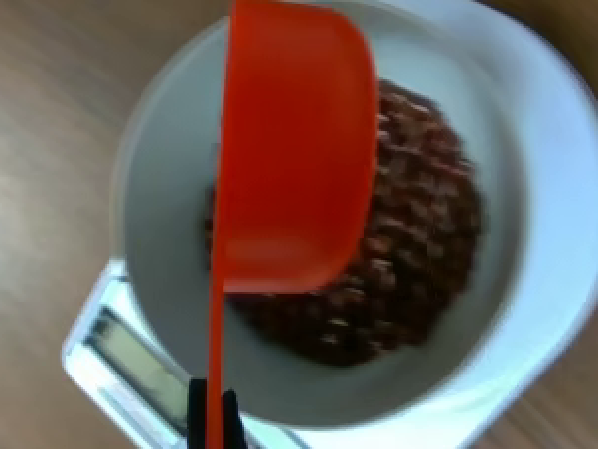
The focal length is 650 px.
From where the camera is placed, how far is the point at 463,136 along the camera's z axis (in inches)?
7.92

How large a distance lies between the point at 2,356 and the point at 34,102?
0.134m

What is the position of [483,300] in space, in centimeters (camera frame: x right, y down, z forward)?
(5.2, 2.2, 18.8)

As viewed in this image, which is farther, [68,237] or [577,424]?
[68,237]

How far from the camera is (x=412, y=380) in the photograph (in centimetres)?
18.7

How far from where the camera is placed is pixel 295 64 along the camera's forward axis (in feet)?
0.291

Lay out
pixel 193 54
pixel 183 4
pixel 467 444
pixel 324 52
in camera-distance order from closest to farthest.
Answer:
pixel 324 52 → pixel 193 54 → pixel 467 444 → pixel 183 4

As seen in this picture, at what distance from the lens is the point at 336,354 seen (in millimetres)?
218

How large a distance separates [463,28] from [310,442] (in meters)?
0.156

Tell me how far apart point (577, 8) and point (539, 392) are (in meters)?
0.137

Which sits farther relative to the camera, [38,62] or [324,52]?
[38,62]

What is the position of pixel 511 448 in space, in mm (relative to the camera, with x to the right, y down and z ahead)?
(79, 84, 245)

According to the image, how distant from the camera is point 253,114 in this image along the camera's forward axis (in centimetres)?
8.7

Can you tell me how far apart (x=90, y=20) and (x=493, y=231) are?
21.5 cm

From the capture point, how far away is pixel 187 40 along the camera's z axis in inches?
11.37

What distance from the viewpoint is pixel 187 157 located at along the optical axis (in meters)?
0.221

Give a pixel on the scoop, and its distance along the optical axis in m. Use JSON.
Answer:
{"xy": [287, 140], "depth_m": 0.087}

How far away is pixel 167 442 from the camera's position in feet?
0.896
